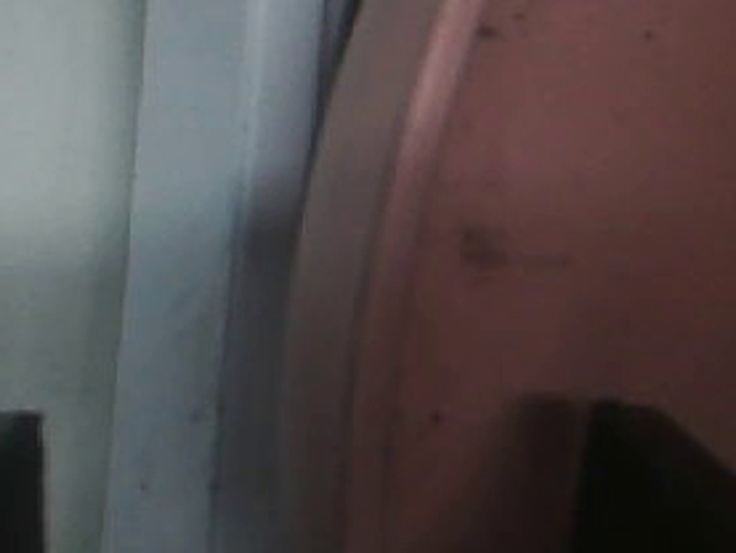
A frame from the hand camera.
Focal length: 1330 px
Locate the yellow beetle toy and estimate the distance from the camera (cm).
No yellow beetle toy in view
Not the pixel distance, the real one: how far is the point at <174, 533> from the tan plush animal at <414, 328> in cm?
No tan plush animal in view
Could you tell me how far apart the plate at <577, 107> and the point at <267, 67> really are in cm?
3.3
